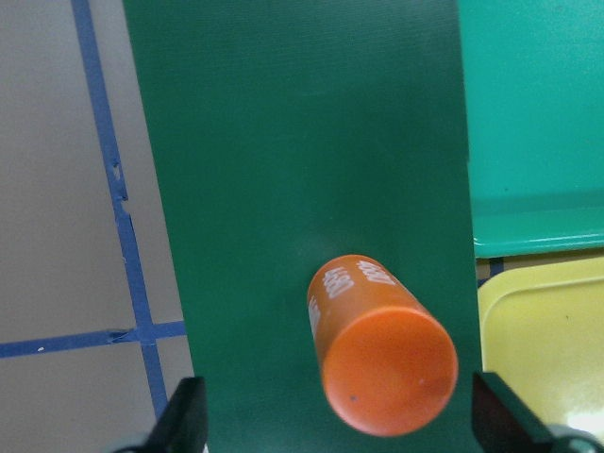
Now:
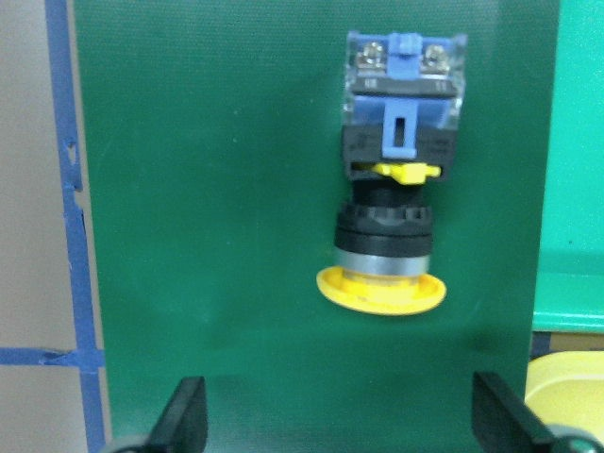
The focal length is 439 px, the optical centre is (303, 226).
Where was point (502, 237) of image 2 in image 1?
[446, 184]
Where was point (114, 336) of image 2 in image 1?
[186, 291]
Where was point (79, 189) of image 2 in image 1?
[125, 198]
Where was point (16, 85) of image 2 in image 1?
[66, 123]
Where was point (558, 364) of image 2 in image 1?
[508, 280]
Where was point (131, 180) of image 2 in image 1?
[186, 178]
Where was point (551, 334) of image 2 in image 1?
[503, 257]
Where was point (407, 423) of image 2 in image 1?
hidden
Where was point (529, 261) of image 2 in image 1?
[467, 198]
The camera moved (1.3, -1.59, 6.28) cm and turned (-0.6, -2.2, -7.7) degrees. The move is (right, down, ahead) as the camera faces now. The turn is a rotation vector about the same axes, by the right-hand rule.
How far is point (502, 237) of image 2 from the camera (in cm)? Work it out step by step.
In image 1: (446, 184)
Lens distortion: small
Without the rotation = (446, 184) rotated by (0.6, 2.2, 7.7) degrees = (470, 200)
Shift in y = 200 − 237 = -37 px
Pixels from centre = 200 − 226 = -26 px
Depth = (focal length × move down − pixels from centre × move ahead) ÷ shift = (439 × (-1.59) − (-26) × 6.28) ÷ (-37) = (-698.01 − (-163.28)) ÷ (-37) = -534.73 ÷ (-37) = 14.5 cm
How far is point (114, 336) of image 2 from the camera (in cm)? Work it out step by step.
In image 1: (186, 291)
Lens distortion: small
Without the rotation = (186, 291) rotated by (0.6, 2.2, 7.7) degrees = (197, 271)
Shift in x = 197 − 114 = 83 px
Pixels from centre = 197 − 303 = -106 px
Depth = (focal length × move right − pixels from centre × move ahead) ÷ shift = (439 × 1.3 − (-106) × 6.28) ÷ 83 = (570.7 − (-665.68)) ÷ 83 = 1236.38 ÷ 83 = 14.9 cm
